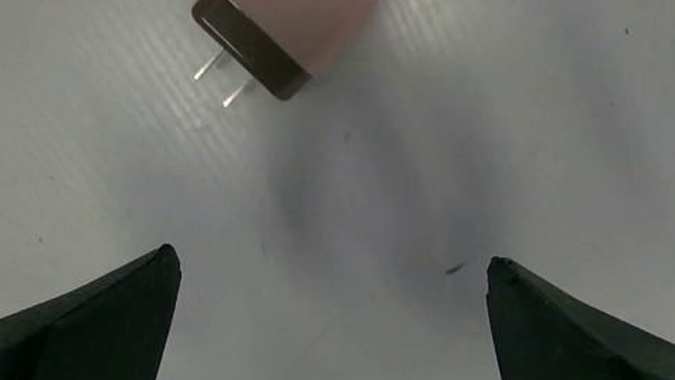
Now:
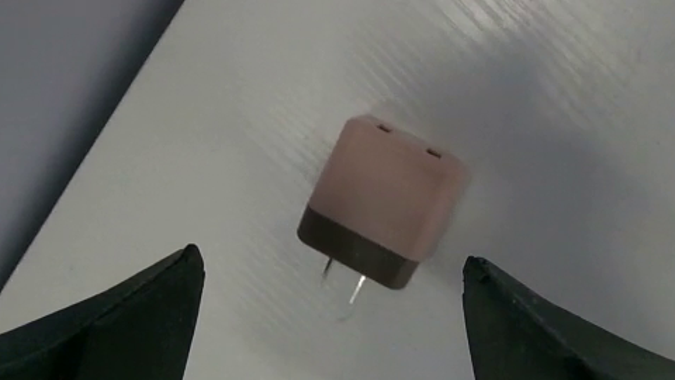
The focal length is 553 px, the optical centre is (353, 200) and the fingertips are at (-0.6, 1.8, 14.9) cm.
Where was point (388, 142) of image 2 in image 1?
out of view
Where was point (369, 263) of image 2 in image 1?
[265, 60]
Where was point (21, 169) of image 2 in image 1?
out of view
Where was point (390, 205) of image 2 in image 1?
[303, 8]
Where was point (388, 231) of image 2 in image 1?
[294, 34]
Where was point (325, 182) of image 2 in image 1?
out of view
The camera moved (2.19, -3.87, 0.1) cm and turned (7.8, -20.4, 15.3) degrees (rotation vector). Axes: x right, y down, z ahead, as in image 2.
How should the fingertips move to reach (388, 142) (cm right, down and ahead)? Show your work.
In image 1: out of view, so can't triangulate
Estimated depth ≈ 17.1 cm
Right of the camera = (x − centre x) × depth ÷ focal length = (388 − 353) × 17.1 ÷ 553 = 1.1 cm
Down from the camera = (y − centre y) × depth ÷ focal length = (142 − 200) × 17.1 ÷ 553 = -1.8 cm
From the fingertips = (right, down, depth) − fingertips = (1.1, -1.8, 17.1) − (-0.6, 1.8, 14.9) = (1.7, -3.6, 2.2) cm
Would the fingertips close on that exact spot? no
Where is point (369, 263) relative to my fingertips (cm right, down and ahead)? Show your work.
In image 1: (265, 60)
Lens distortion: small
Corrected for the turn = (265, 60) rotated by (-7.8, 20.4, -15.3) degrees = (438, 139)
Disparity in y = 139 − 263 = -124 px
Pixels from centre = 139 − 200 = -61 px
Depth = (focal length × move down − pixels from centre × move ahead) ÷ disparity = (553 × (-3.87) − (-61) × 0.1) ÷ (-124) = (-2140.11 − (-6.1)) ÷ (-124) = -2134.01 ÷ (-124) = 17.2 cm
Right of the camera = (x − centre x) × depth ÷ focal length = (369 − 353) × 17.2 ÷ 553 = 0.5 cm
Down from the camera = (y − centre y) × depth ÷ focal length = (263 − 200) × 17.2 ÷ 553 = 2.0 cm
From the fingertips = (right, down, depth) − fingertips = (0.5, 2.0, 17.2) − (-0.6, 1.8, 14.9) = (1.1, 0.2, 2.3) cm
Would the fingertips close on that exact spot? no
